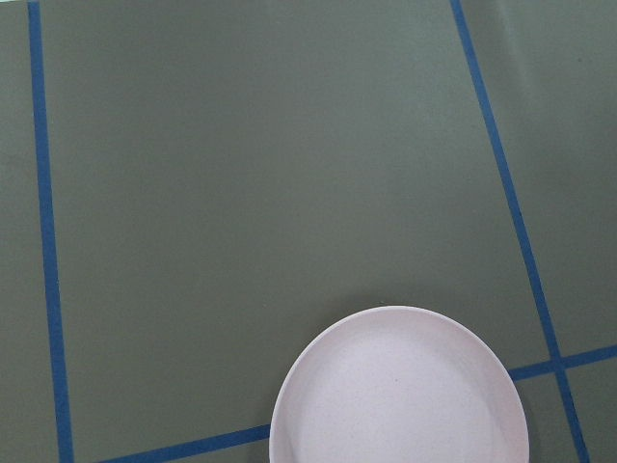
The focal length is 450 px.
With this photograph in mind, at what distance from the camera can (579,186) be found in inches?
16.89

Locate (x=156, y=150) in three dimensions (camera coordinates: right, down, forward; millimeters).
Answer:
(-130, -71, 384)

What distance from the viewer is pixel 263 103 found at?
1.330 ft

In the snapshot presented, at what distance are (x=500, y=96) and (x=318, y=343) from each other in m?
0.298

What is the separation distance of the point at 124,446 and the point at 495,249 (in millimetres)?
348

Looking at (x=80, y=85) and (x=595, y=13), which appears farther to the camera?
(x=595, y=13)

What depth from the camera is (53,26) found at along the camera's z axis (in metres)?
0.395

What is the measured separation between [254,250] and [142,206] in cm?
10.0

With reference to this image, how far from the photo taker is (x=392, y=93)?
0.424 metres

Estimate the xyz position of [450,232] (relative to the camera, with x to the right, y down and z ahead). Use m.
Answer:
(0.128, 0.000, 0.403)

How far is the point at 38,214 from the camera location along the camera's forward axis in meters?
0.362

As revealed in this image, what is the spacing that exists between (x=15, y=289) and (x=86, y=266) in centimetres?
5.5

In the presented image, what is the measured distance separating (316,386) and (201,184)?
193 millimetres

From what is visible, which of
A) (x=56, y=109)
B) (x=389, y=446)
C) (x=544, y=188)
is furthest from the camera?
(x=544, y=188)

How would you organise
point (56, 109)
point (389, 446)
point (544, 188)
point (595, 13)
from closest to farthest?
1. point (389, 446)
2. point (56, 109)
3. point (544, 188)
4. point (595, 13)

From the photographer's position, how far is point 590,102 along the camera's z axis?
449mm

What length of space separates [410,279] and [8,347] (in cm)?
32.6

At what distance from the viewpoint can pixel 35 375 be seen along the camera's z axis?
339 mm

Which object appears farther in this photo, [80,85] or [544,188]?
[544,188]

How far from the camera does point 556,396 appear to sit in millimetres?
386

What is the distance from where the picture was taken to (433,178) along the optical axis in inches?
16.20

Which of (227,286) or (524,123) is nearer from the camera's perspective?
(227,286)

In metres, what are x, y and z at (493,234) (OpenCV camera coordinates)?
(0.168, 0.001, 0.408)
